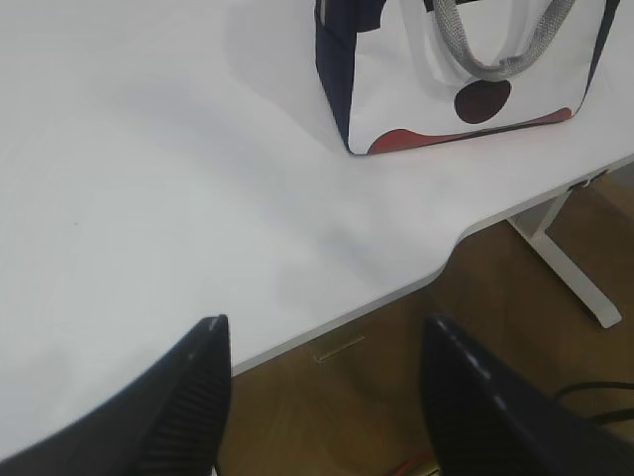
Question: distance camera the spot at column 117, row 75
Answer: 54 cm.

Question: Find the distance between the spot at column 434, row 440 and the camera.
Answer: 11 cm.

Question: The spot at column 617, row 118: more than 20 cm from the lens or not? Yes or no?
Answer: Yes.

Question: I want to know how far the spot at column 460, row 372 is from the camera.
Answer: 9 cm.

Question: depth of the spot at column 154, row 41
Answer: 58 cm.

